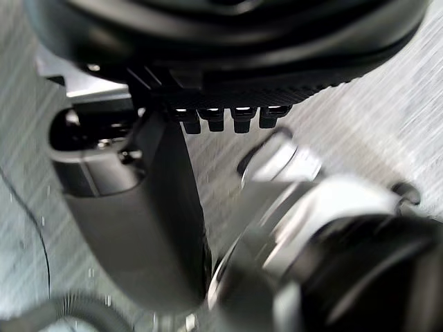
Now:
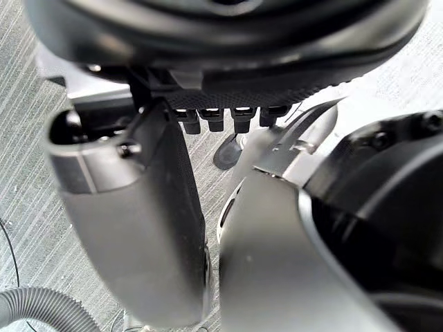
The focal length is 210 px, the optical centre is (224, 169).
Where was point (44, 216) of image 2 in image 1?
hidden
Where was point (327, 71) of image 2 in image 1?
on the gripper
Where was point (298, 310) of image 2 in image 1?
out of view
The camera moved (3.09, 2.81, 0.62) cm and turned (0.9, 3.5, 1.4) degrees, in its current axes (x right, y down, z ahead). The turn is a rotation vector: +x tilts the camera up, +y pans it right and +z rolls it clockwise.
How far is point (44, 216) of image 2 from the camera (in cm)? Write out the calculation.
Match in image 1: hidden, so can't triangulate
Estimated depth ≈ 62.8 cm
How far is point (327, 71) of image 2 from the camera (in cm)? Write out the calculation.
Match in image 1: it moves with the camera, so can't triangulate
Estimated depth ≈ 5.5 cm
